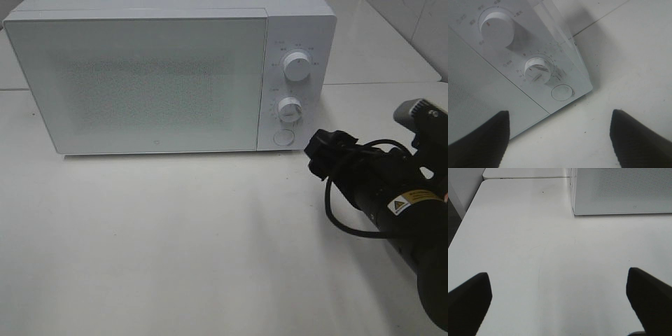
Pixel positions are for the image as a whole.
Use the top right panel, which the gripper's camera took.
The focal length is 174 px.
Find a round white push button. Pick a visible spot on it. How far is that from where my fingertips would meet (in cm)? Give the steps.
Where the fingertips would meet: pixel (560, 122), depth ≈ 12.0 cm
Round white push button: pixel (562, 93), depth ≈ 28.9 cm
Forward = object depth - fingertip depth = 28.9 - 12.0 = 16.9 cm
Right of the fingertips ≈ 0.4 cm
Down from the fingertips ≈ -0.4 cm
Total distance = sqrt(forward^2 + right^2 + down^2) = sqrt(16.9^2 + 0.4^2 + (-0.4)^2) = 16.9 cm
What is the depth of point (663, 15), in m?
0.349
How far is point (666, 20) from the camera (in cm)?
33.5
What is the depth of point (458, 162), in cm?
6.2
